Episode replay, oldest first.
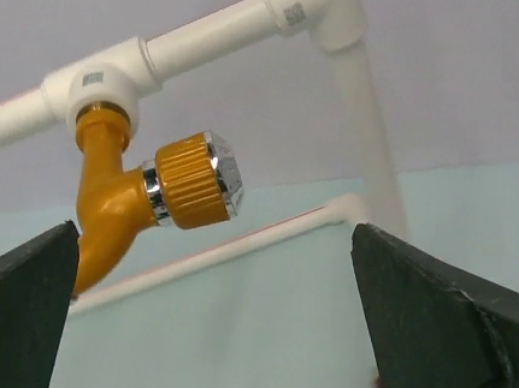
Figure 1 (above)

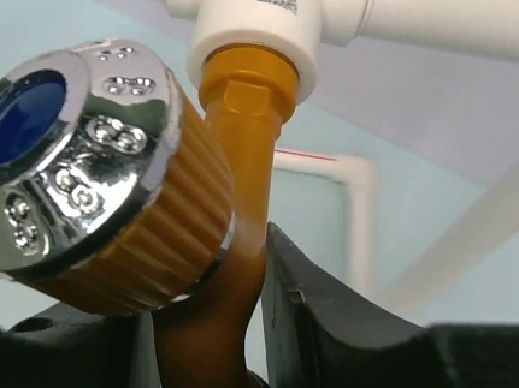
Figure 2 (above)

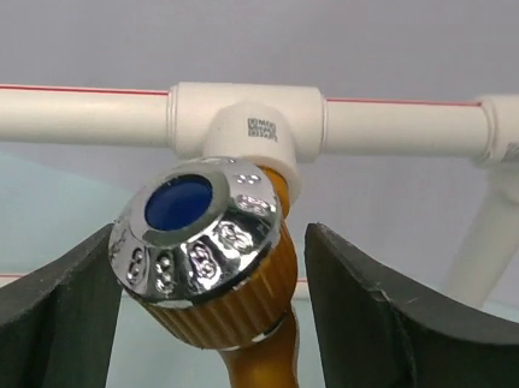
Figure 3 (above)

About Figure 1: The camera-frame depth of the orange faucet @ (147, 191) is twenty centimetres.
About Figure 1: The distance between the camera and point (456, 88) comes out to fifty-eight centimetres.
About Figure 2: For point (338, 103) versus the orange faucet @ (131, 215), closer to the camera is the orange faucet @ (131, 215).
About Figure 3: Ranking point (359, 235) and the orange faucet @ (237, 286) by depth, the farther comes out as point (359, 235).
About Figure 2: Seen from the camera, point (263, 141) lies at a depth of thirteen centimetres.
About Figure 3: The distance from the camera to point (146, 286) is ten centimetres.
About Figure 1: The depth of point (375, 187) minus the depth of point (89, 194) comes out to fifteen centimetres.
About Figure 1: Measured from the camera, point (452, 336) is nine centimetres away.
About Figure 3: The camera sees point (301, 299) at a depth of sixty-one centimetres.
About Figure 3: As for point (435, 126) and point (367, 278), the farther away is point (435, 126).
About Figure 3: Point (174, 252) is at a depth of ten centimetres.
